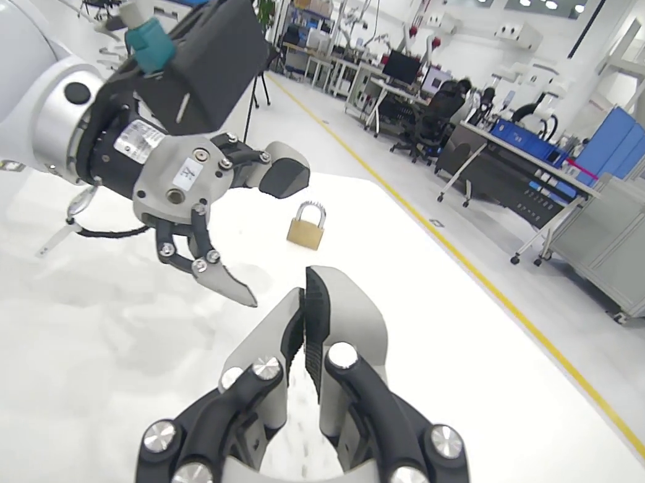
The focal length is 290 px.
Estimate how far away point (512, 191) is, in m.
2.389
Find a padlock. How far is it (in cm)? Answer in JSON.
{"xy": [307, 233], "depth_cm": 38.4}
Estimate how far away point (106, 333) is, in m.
0.234
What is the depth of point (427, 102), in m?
3.894
